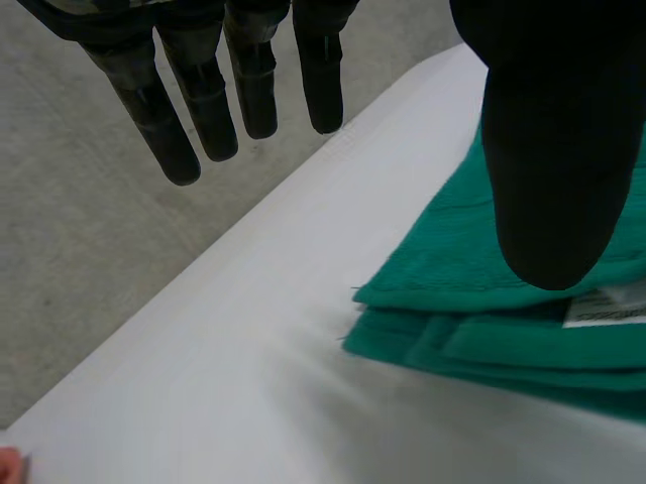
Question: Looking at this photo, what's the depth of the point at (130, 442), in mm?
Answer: about 327 mm

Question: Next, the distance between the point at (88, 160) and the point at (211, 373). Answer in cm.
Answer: about 43.9 cm

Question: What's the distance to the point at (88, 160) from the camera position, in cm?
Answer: about 59.7 cm

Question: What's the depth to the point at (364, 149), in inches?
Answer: about 23.2 in

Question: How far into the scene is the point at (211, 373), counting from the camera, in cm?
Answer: about 33.6 cm

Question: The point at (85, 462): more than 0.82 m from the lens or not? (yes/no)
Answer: no

